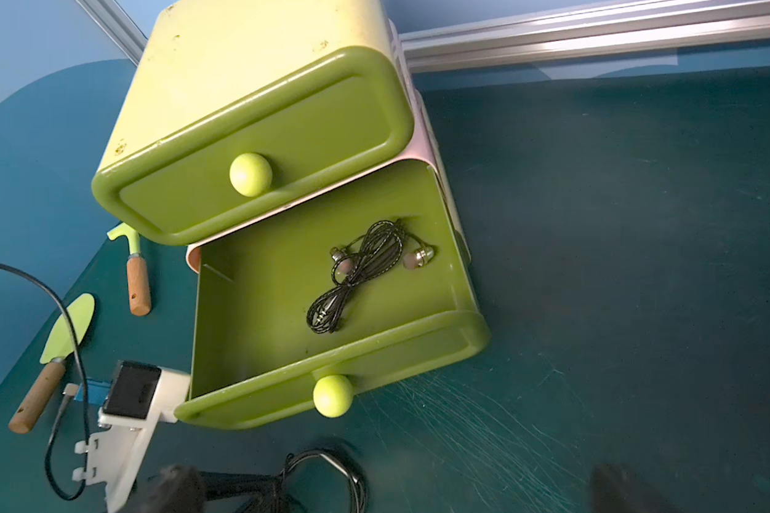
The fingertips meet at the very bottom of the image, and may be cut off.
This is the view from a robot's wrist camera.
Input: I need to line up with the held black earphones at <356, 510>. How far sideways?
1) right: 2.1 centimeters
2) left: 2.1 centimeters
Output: 2
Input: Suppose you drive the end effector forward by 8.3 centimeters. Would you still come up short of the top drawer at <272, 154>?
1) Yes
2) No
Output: 1
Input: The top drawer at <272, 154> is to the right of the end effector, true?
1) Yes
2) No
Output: 2
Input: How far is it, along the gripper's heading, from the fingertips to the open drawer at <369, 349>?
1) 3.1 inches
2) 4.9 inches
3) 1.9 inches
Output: 2
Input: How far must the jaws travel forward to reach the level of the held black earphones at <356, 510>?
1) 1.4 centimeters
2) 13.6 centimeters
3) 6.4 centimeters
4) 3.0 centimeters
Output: 2
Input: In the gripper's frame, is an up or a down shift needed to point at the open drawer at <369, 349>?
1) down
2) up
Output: 1
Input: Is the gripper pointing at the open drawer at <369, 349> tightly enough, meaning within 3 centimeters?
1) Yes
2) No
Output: 2
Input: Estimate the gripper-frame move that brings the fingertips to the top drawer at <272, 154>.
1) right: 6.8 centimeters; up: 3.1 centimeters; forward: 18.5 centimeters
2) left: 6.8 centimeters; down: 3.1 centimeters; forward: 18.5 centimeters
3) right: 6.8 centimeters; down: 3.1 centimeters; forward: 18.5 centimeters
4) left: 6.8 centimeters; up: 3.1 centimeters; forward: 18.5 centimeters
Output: 4
